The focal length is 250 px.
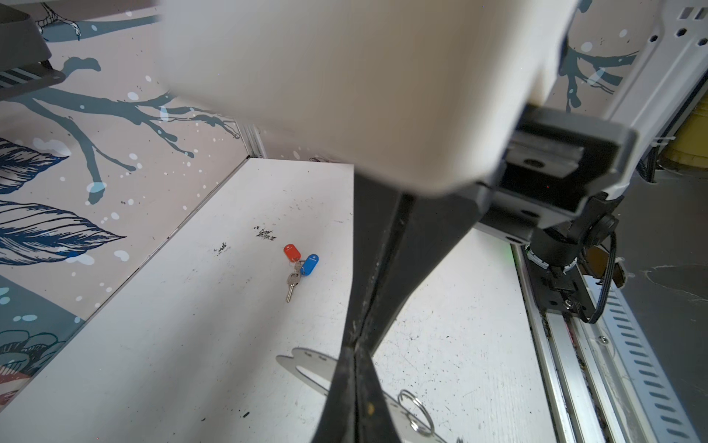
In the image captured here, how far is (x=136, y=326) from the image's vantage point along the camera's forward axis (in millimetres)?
420

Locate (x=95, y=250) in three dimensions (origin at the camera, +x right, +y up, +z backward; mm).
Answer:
(-488, -61, -473)

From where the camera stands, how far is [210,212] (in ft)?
2.04

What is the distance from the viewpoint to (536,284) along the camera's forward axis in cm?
39.2

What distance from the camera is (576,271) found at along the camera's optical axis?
0.40 meters

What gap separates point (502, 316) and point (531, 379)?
78mm

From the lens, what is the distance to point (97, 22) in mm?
445

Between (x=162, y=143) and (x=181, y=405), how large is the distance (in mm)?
506

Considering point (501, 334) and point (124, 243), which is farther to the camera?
point (124, 243)

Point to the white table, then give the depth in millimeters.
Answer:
(172, 326), 414 millimeters

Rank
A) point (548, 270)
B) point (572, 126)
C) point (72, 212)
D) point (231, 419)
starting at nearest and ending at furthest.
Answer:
point (572, 126) → point (231, 419) → point (548, 270) → point (72, 212)

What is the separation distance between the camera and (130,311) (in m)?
0.44

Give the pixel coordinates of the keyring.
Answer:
(306,364)

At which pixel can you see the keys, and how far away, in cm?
(297, 270), 46.8 cm

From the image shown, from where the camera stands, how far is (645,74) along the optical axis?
10.21 inches

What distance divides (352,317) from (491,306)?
36.9cm

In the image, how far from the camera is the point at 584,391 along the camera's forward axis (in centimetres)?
30.1

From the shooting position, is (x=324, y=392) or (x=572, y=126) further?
(x=324, y=392)

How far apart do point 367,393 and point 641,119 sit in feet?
1.30

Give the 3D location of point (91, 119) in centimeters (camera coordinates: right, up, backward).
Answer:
(-47.6, 16.5, -45.3)
